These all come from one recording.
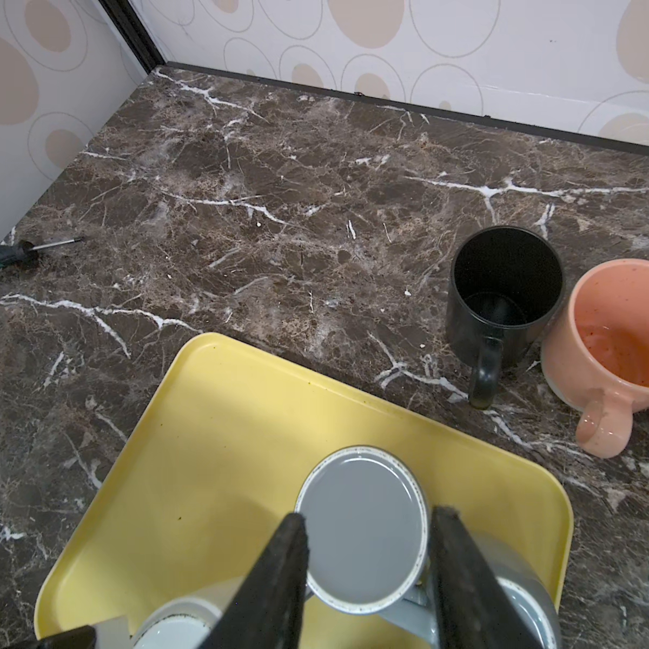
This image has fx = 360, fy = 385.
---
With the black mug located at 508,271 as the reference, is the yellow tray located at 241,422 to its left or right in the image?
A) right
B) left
B
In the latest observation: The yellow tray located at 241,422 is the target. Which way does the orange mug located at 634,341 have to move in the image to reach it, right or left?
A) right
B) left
B
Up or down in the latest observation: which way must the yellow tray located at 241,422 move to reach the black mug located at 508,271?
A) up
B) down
A
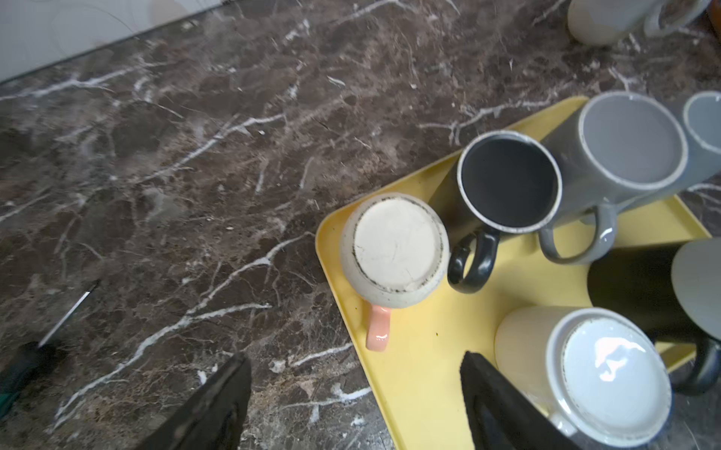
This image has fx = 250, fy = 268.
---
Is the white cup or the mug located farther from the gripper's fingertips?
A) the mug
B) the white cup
B
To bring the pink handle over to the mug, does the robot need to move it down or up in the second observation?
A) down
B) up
B
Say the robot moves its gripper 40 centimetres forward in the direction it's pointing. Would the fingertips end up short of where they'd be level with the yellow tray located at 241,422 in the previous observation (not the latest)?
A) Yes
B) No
B
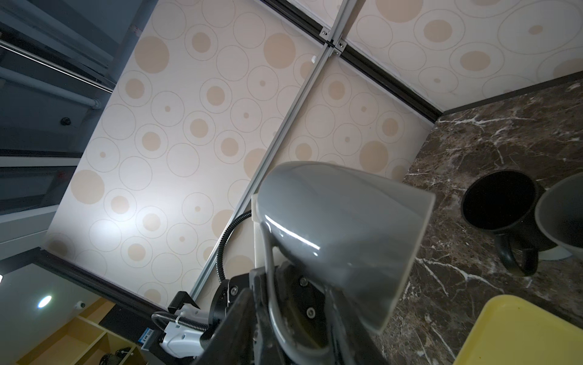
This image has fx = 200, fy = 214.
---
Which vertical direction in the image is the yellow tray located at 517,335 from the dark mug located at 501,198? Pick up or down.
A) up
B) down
B
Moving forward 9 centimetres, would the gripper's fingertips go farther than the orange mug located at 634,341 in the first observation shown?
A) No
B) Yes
A
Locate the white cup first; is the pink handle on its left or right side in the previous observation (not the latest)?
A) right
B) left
B
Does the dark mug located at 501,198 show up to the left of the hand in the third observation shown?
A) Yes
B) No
B
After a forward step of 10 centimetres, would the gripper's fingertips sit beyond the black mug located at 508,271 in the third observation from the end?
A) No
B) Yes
A
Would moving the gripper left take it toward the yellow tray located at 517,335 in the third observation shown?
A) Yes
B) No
B
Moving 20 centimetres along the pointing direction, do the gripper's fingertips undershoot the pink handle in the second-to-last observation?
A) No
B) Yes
A
